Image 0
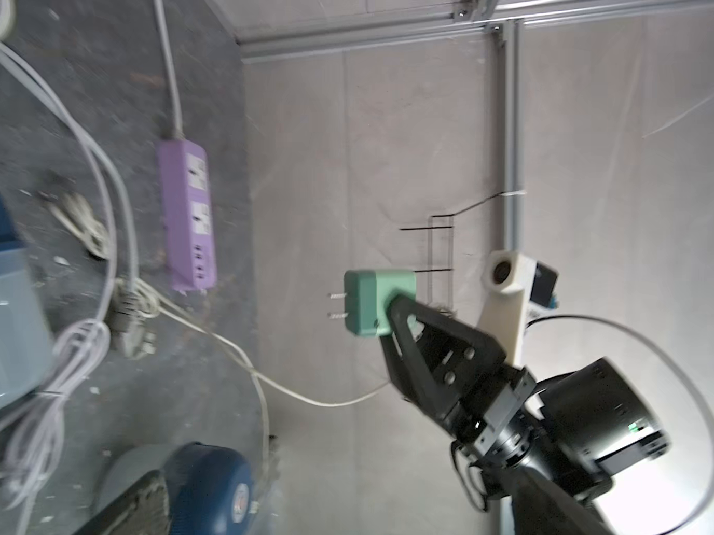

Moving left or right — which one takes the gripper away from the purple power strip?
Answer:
right
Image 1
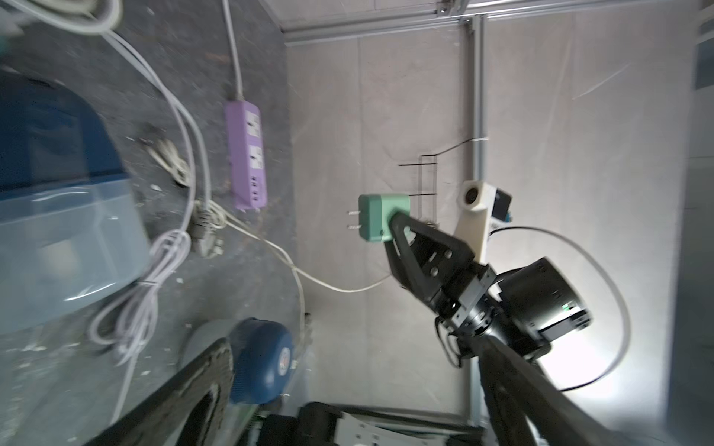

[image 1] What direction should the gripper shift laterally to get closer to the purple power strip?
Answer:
left
